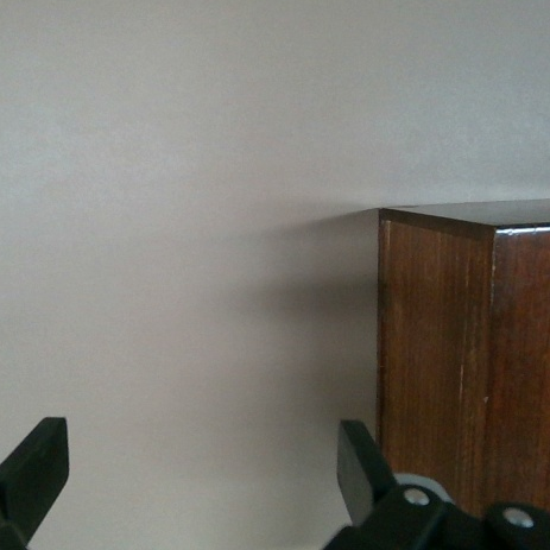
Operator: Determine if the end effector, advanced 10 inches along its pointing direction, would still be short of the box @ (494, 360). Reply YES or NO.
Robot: NO
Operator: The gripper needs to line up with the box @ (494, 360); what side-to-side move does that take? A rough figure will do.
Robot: Right 18 centimetres
